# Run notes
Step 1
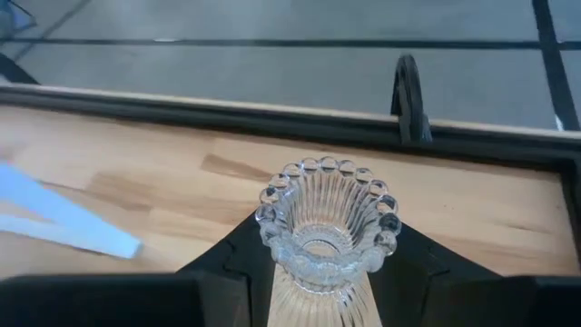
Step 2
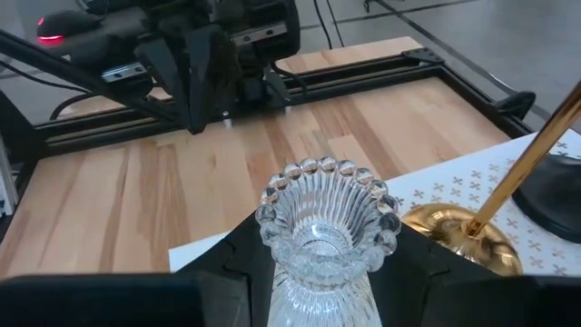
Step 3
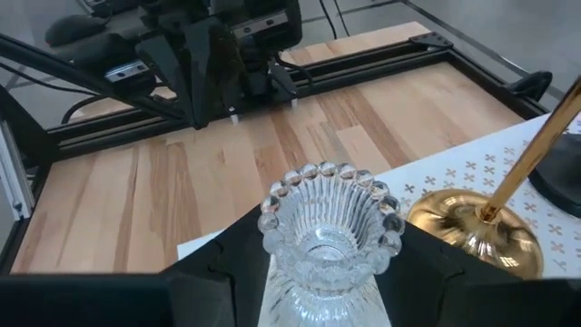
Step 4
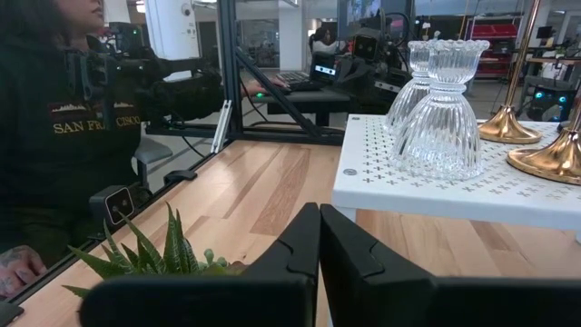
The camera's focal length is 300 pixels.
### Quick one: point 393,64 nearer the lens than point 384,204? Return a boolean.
false

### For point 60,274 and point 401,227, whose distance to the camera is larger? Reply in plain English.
Point 401,227 sits farther back.

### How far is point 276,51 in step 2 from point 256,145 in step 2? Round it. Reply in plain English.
Around 23 cm.

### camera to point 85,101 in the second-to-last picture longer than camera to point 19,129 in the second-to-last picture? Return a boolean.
true

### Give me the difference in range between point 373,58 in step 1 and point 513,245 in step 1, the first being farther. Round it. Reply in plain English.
Roughly 143 cm.

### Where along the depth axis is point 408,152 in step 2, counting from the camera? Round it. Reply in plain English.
44 cm from the camera.

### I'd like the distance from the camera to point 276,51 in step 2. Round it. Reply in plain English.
It's 26 cm away.

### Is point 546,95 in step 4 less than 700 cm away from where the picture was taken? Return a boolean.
true

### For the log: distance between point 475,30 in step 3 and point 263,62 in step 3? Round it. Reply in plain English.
247 cm

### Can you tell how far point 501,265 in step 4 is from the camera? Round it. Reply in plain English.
It's about 34 cm away.

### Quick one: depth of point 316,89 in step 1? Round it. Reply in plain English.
Approximately 156 cm.

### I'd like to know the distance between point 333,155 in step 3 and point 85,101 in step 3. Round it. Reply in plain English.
I'd say 49 cm.

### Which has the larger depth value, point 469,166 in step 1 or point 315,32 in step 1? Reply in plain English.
The farther one is point 315,32 in step 1.

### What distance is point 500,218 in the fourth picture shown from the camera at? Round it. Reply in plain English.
About 18 cm from the camera.

